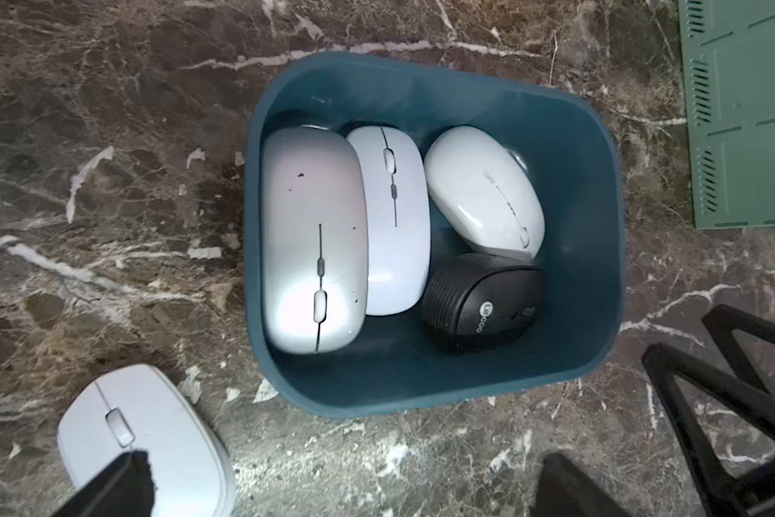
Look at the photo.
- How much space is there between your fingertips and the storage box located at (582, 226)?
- Looks like 26.7 cm.
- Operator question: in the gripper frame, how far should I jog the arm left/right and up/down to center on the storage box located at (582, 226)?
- The gripper should go 16.9 cm to the right and 3.9 cm down.
